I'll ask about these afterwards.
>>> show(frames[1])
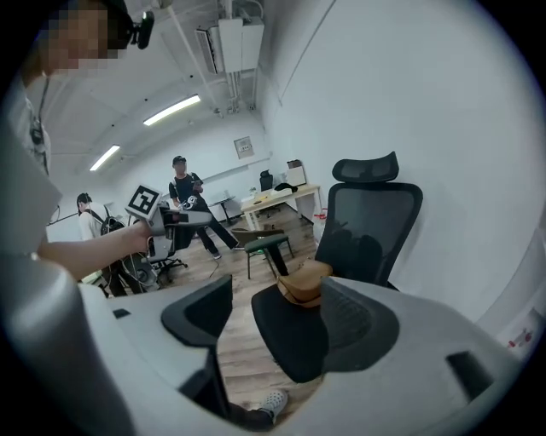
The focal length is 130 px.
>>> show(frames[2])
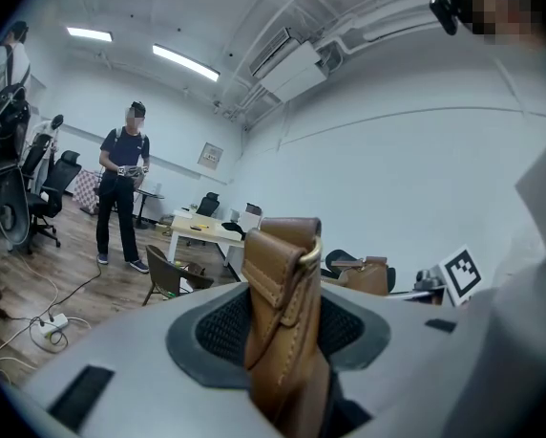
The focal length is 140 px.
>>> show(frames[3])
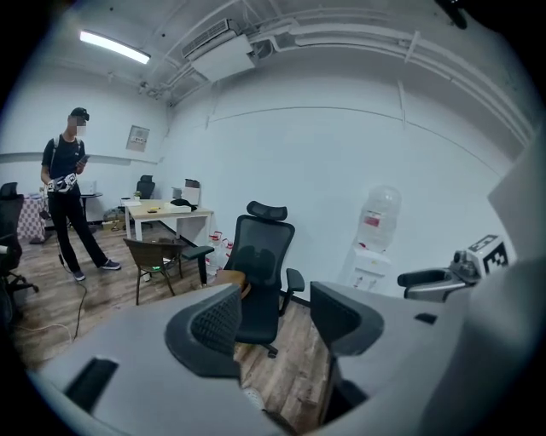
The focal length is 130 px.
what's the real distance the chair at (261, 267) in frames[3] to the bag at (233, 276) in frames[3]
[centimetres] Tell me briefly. About 24 centimetres.
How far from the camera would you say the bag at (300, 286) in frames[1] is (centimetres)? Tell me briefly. 58 centimetres.
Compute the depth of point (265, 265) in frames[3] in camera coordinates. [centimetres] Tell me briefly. Somewhere near 101 centimetres.
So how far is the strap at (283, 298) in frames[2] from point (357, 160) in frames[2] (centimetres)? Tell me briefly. Looks like 128 centimetres.
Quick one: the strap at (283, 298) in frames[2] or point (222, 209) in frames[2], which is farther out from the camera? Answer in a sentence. Point (222, 209) in frames[2], it's more distant.
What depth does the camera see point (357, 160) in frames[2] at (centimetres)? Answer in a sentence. I'd say 102 centimetres.
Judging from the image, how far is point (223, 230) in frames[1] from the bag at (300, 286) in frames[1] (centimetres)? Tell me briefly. roughly 179 centimetres
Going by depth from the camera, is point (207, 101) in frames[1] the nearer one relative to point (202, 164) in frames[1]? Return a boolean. True
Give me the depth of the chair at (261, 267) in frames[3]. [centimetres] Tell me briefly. Roughly 101 centimetres.
